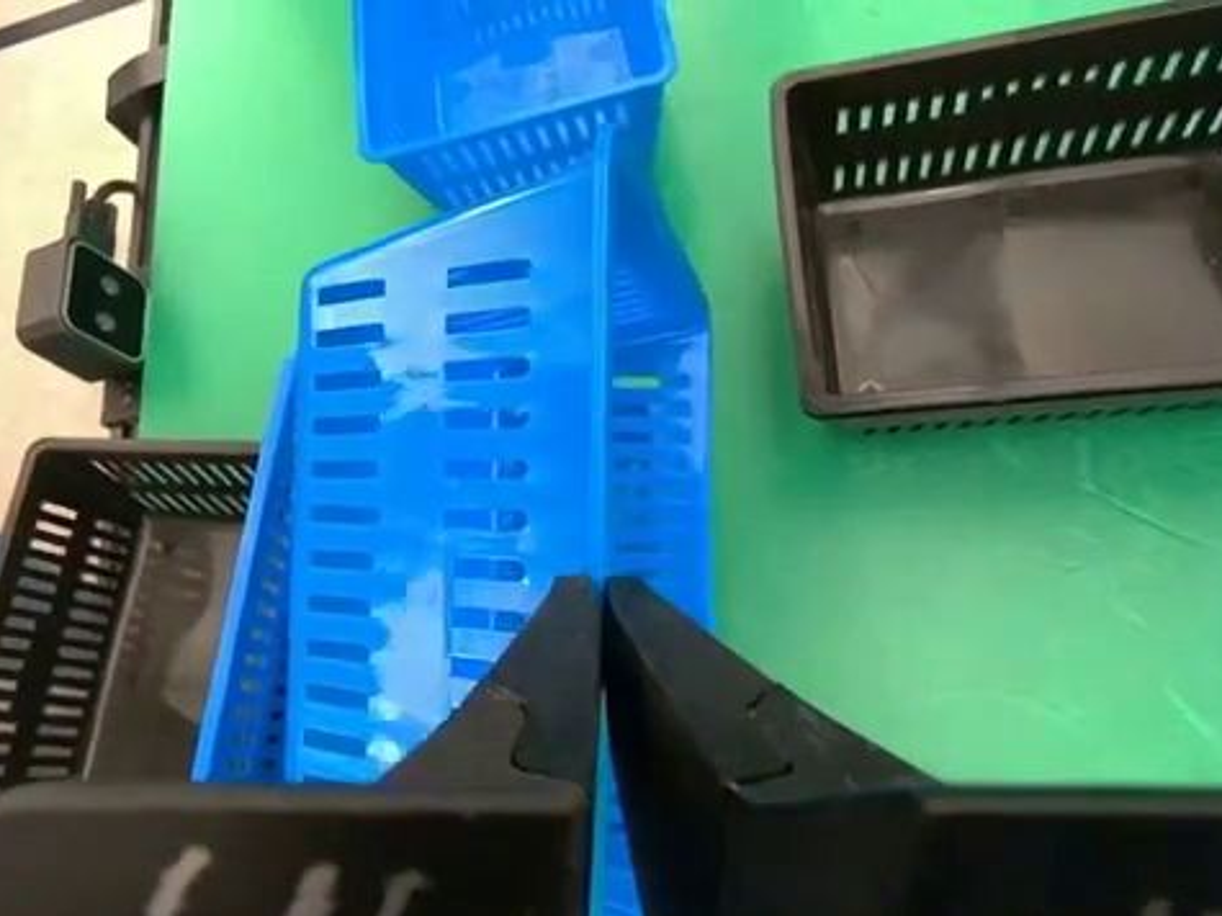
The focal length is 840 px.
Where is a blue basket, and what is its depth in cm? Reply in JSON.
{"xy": [500, 78], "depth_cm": 36.1}
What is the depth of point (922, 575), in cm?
26.0
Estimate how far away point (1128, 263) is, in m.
0.266
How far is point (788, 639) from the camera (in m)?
0.265
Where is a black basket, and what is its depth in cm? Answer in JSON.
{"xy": [1056, 183], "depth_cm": 27.8}
